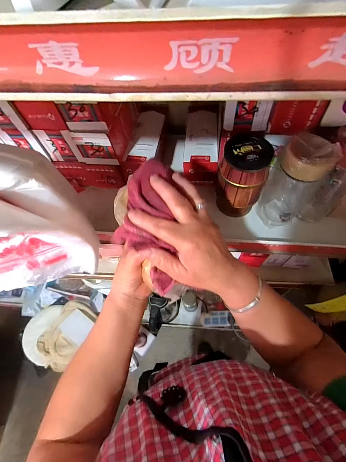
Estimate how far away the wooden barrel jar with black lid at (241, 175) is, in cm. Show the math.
Endpoints: (254, 133), (230, 216)
Physical size ~ 15.5 cm
Size in the image = sqrt((254 - 230)**2 + (216 - 133)**2) = 86 px
Focal length ~ 210 px
Distance = focal length * physical size / size in the image = 210 * 15.5 / 86 = 37.8 cm
